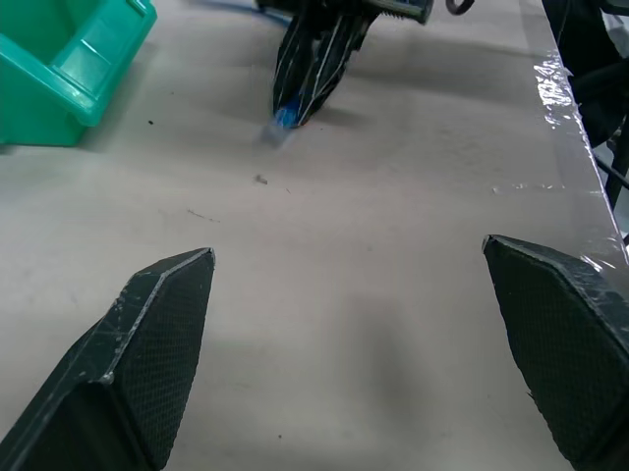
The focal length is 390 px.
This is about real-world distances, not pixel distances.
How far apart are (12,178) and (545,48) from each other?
0.327m

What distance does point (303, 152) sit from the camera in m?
0.190

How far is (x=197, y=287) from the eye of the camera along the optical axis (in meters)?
0.089

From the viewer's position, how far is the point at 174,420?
0.238 feet

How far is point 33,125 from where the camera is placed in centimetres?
18.6

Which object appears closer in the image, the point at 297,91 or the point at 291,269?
the point at 291,269

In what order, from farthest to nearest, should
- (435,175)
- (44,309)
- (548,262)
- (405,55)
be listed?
(405,55) → (435,175) → (44,309) → (548,262)

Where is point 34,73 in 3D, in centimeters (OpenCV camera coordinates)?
(-12.1, -7.1, 16.6)

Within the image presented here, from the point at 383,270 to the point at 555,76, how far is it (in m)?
0.196

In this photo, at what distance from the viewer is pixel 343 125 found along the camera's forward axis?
0.658 ft

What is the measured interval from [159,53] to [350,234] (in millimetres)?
180

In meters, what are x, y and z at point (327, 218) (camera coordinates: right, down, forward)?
(0.006, -0.008, 0.166)

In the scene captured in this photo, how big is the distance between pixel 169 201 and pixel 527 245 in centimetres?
14.0

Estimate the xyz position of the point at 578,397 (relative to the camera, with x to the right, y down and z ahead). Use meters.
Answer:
(0.045, 0.028, 0.065)

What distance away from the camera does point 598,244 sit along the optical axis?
161 mm

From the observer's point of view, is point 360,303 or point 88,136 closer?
point 360,303

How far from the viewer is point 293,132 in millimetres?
198

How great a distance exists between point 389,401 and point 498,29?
276mm

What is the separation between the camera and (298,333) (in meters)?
0.134

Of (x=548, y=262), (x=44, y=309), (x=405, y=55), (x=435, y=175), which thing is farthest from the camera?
(x=405, y=55)

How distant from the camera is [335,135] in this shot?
0.197m

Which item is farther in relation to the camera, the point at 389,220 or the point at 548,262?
the point at 389,220

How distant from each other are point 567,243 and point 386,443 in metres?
0.114
